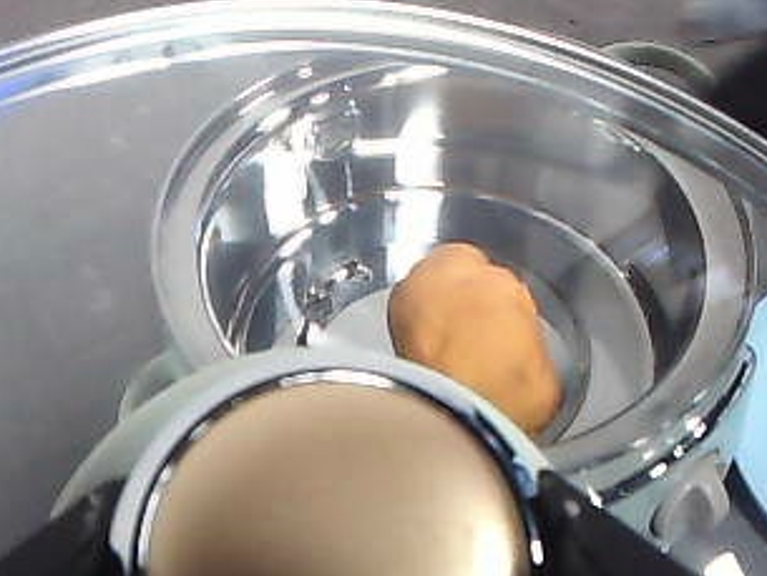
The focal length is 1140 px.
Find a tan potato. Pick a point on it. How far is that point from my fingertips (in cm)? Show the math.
Where the fingertips would meet: at (329, 511), depth ≈ 13.3 cm
Tan potato: at (466, 318), depth ≈ 47.4 cm
Ahead = object depth - fingertip depth = 47.4 - 13.3 = 34.1 cm
Right of the fingertips ≈ 5.7 cm
Down from the fingertips ≈ -1.1 cm
Straight-line distance = √(ahead² + right² + down²) = √(34.1² + 5.7² + (-1.1)²) = 34.6 cm
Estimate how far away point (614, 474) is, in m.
0.394
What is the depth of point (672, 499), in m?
0.415
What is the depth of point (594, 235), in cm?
49.1
